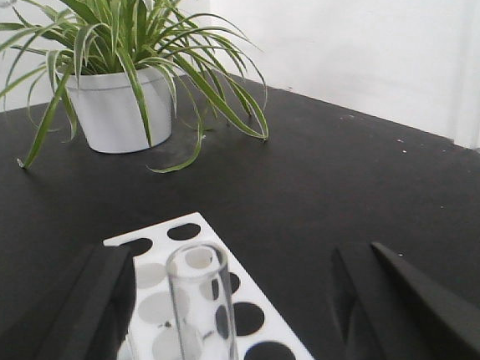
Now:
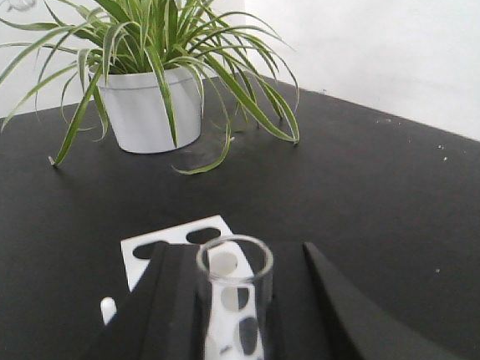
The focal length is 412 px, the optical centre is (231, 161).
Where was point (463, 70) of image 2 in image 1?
[419, 68]
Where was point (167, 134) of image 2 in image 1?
[140, 133]
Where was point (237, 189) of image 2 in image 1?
[211, 185]
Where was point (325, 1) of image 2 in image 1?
[290, 2]
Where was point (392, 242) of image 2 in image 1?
[358, 230]
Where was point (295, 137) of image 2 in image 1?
[265, 134]
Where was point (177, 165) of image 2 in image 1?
[151, 165]
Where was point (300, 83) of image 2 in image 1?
[268, 82]
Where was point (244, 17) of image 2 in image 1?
[211, 18]
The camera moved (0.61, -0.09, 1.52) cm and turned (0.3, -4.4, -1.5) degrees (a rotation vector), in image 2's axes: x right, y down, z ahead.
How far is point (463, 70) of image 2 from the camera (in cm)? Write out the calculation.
Same point in image 1: (419, 68)
Lens distortion: small
Corrected for the turn = (419, 68) rotated by (-0.3, 4.4, 1.5) degrees = (461, 72)
Disparity in x = 461 − 463 = -2 px, too small to triangulate
Depth ≈ 58.1 cm
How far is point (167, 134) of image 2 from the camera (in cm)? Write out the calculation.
Same point in image 1: (140, 133)
Lens distortion: small
Corrected for the turn = (140, 133) rotated by (-0.3, 4.4, 1.5) degrees = (173, 134)
Disparity in x = 173 − 167 = 6 px, too small to triangulate
Depth ≈ 63.6 cm
